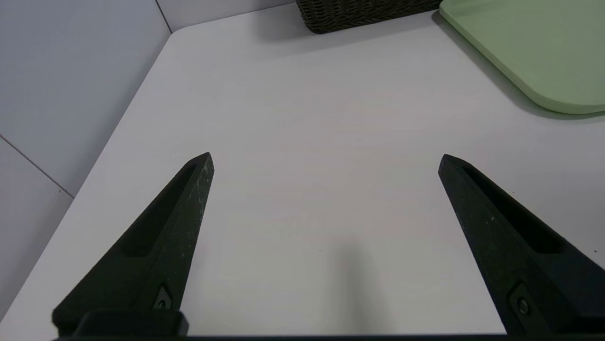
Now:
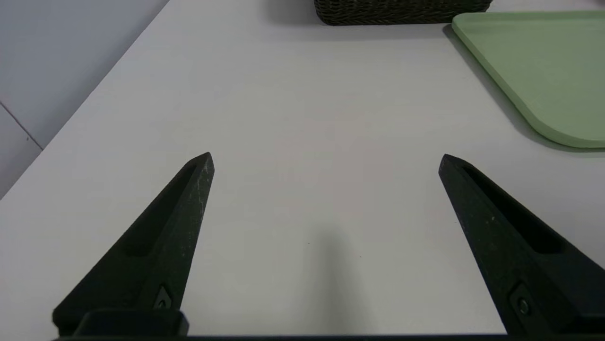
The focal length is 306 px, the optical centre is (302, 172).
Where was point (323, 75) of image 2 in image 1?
[318, 84]
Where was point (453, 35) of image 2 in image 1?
[442, 21]
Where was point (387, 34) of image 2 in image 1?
[376, 32]
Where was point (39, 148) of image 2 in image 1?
[71, 197]
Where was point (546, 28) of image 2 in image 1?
out of view
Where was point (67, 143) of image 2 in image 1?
[93, 188]
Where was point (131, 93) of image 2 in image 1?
[143, 132]
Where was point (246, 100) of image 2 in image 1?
[248, 121]
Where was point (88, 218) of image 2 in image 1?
hidden
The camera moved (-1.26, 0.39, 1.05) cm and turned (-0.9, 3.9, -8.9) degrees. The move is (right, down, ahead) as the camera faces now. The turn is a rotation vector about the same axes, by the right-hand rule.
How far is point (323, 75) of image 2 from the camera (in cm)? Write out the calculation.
Same point in image 1: (318, 84)
Lens distortion: small
Without the rotation = (318, 84) rotated by (0.9, -3.9, 8.9) degrees = (311, 81)
Shift in x = 311 - 323 = -12 px
Pixels from centre = 311 - 302 = 9 px
Depth = (focal length × move right - pixels from centre × move ahead) / shift = (306 × (-1.26) - 9 × 1.05) / (-12) = (-385.56 - 9.45) / (-12) = -395.01 / (-12) = 32.9 cm
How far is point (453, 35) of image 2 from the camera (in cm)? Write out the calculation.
Same point in image 1: (442, 21)
Lens distortion: small
Without the rotation = (442, 21) rotated by (0.9, -3.9, 8.9) degrees = (440, 41)
Shift in x = 440 - 453 = -13 px
Pixels from centre = 440 - 302 = 138 px
Depth = (focal length × move right - pixels from centre × move ahead) / shift = (306 × (-1.26) - 138 × 1.05) / (-13) = (-385.56 - 144.9) / (-13) = -530.46 / (-13) = 40.8 cm
